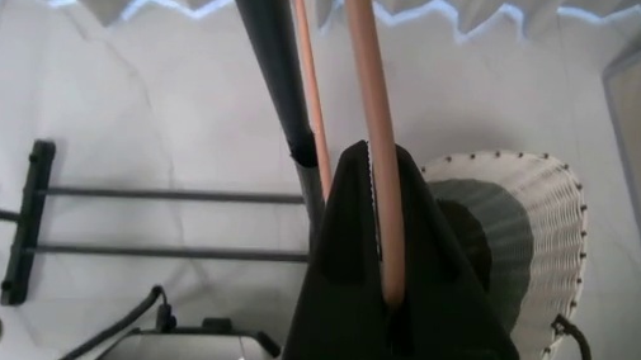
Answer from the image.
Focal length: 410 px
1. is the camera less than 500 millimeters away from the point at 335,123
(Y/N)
N
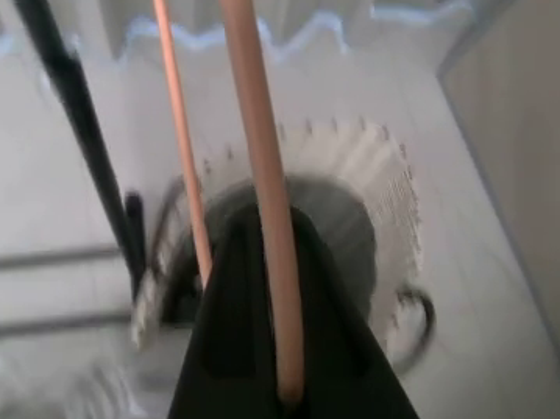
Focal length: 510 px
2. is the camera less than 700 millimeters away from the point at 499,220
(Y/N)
N
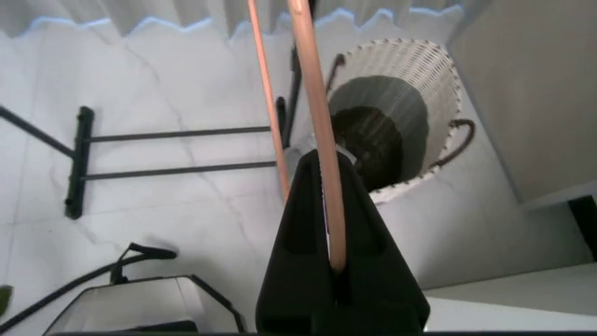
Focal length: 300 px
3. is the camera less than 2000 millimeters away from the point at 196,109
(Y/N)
Y
